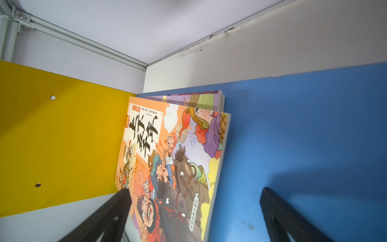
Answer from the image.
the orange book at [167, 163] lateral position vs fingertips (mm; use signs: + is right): -30
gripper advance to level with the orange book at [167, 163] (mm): 53
